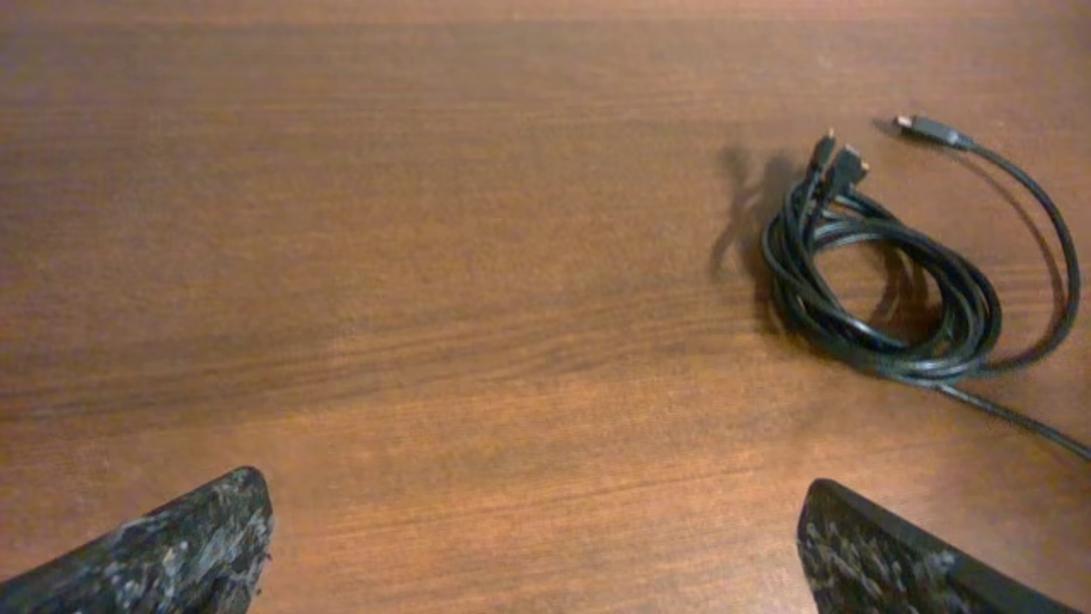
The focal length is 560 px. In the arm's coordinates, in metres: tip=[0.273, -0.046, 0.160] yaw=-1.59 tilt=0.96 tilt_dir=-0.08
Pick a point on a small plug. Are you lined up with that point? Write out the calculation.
Small plug: at (917, 127)
Spot straight below the gripper: (508, 566)
Error right in the picture ~ 0.275 m
Error up in the picture ~ 0.283 m
Picture right, in the arm's axes = (cos(yaw), sin(yaw)) = (cos(-1.59), sin(-1.59)) = (-0.019, -1.000)
Picture up, in the arm's axes = (-sin(yaw), cos(yaw)) = (1.000, -0.019)
Move = error right * picture right + error up * picture up = 0.275 * (-0.019, -1.000) + 0.283 * (1.000, -0.019) = (0.278, -0.280) m
New position = tip + move = (0.273, -0.046) + (0.278, -0.280) = (0.551, -0.326) m
Length of the move = sqrt(0.278**2 + (-0.280)**2) = 0.395 m
Lined up (within 0.02 m)? 0.395 >= 0.02, so no
